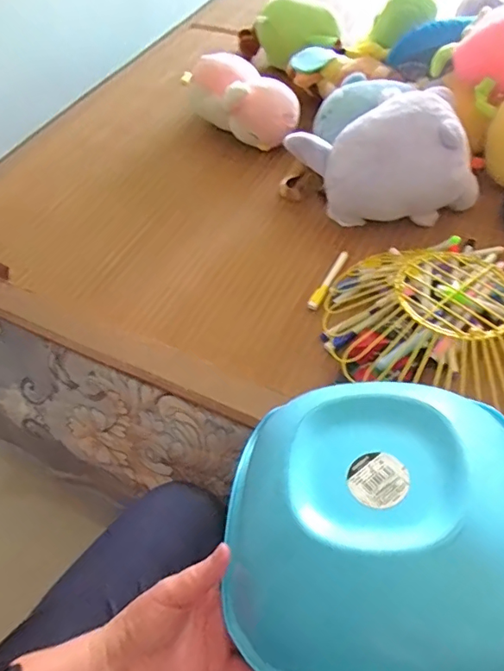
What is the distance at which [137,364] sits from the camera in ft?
2.076

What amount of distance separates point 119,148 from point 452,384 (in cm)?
73.8

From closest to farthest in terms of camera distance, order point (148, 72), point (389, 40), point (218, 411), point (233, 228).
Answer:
point (218, 411) → point (233, 228) → point (389, 40) → point (148, 72)

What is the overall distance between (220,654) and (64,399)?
0.418 m

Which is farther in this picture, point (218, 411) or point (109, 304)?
point (109, 304)

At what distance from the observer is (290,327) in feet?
2.124

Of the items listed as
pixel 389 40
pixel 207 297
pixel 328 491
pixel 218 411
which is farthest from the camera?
pixel 389 40

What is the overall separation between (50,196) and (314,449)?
2.187 feet

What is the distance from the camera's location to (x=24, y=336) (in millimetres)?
700

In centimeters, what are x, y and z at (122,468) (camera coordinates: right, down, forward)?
(-17.5, 18.0, 67.6)

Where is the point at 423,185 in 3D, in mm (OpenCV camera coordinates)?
(236, -207, 691)

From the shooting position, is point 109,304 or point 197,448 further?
point 109,304

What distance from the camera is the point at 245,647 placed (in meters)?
0.396

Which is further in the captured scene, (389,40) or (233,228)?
(389,40)

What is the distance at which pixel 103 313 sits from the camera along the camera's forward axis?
2.239ft

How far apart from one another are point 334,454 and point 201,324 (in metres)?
0.313

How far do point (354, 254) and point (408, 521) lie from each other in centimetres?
45.2

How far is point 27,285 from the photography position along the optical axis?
723 mm

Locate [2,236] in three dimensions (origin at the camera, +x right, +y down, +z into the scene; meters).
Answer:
(-0.385, -0.152, 0.771)

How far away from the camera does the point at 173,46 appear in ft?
3.738

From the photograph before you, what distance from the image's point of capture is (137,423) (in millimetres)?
655

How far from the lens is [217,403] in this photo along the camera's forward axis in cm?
58.0

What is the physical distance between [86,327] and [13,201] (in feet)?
1.063
